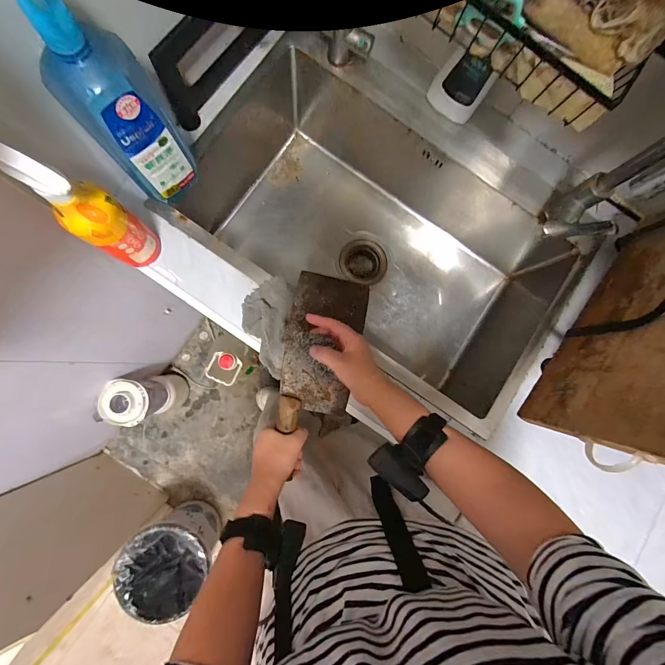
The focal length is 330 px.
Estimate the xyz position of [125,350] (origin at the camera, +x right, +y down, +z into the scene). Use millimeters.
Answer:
(-578, 49, 920)

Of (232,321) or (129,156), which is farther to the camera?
(232,321)

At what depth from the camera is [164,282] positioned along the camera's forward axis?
52.0 cm

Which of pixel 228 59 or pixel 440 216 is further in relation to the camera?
pixel 440 216

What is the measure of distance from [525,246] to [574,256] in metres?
0.121

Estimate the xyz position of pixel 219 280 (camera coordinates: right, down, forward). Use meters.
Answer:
(-0.181, -0.083, 0.527)

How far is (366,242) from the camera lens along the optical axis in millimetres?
733

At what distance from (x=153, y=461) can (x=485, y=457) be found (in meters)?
1.192

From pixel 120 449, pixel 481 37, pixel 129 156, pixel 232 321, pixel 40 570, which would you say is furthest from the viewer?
pixel 120 449

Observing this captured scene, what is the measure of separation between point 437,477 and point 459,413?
0.199m

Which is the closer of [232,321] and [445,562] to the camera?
[445,562]

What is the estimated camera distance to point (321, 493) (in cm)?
54.2

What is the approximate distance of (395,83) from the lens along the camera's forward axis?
22.78 inches

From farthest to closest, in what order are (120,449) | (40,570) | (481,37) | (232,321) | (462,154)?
1. (120,449)
2. (40,570)
3. (462,154)
4. (232,321)
5. (481,37)

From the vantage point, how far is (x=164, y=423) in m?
1.191

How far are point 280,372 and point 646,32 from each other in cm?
53.6

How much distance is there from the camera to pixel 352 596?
0.346m

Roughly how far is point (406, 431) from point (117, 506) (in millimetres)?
1052

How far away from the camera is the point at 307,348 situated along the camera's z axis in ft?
1.469

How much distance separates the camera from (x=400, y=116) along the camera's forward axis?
60.8cm

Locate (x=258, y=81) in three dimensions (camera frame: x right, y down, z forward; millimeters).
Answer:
(-131, -444, 583)

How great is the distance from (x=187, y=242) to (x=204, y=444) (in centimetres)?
91.3

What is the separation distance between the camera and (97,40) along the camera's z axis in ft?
1.050
